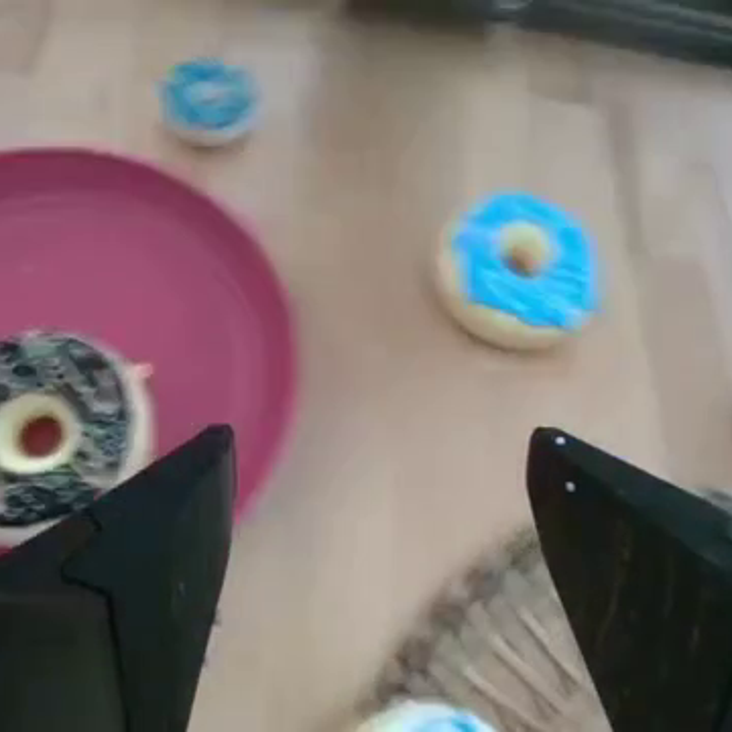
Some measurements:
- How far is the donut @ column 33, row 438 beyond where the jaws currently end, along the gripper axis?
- Roughly 12 centimetres.
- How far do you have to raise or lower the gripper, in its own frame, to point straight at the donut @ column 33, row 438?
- It's 6 centimetres down.
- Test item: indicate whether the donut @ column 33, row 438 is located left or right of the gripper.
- I'm going with left.
